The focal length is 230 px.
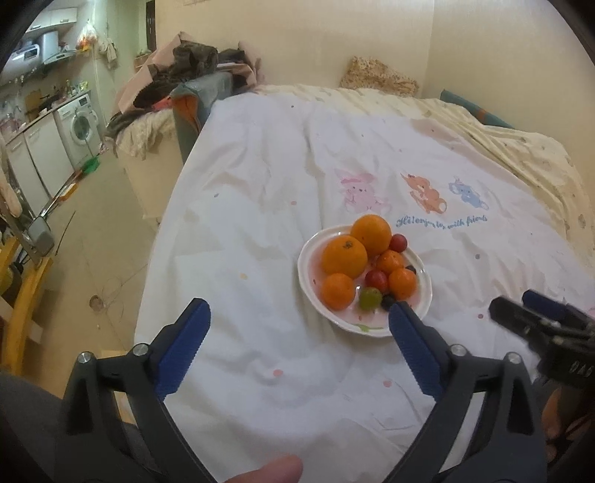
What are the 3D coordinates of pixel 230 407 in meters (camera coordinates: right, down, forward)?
(-0.066, 0.163, 0.169)

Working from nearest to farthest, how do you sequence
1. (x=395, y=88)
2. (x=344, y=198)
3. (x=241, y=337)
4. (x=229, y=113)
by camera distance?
1. (x=241, y=337)
2. (x=344, y=198)
3. (x=229, y=113)
4. (x=395, y=88)

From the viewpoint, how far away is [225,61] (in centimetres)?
92.8

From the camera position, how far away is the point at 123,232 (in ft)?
3.227

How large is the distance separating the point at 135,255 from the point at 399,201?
1.097m

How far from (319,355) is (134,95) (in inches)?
34.58

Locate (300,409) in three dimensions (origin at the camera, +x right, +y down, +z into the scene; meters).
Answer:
(0.002, 0.171, 0.183)

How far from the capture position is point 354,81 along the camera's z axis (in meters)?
1.335

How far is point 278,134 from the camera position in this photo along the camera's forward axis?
1.897ft

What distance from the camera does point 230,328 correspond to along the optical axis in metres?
0.232

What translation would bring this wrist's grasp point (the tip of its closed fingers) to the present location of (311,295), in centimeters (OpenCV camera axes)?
(1.5, 3.3, 13.7)

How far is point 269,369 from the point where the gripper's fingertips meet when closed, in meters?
0.134

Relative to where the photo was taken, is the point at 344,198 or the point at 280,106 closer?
the point at 344,198

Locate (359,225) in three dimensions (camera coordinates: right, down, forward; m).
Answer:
(0.089, -0.020, 0.330)

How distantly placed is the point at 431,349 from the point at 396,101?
133.8 centimetres

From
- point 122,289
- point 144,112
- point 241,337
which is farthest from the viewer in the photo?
point 122,289

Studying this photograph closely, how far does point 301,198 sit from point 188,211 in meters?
0.202

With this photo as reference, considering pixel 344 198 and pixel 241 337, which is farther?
pixel 344 198

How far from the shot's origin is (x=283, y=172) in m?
0.467

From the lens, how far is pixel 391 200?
0.444 m

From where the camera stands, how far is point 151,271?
30.1 cm

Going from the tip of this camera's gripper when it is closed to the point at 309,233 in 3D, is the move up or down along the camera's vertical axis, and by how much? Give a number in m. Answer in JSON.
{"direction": "up", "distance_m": 0.044}

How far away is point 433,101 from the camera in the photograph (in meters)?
1.066

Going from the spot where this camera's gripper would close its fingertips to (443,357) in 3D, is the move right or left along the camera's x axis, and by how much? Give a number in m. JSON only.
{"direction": "right", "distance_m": 0.050}

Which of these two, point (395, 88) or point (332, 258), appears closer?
point (332, 258)

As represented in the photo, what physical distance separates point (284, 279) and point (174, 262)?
165mm

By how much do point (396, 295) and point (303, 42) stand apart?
1635 millimetres
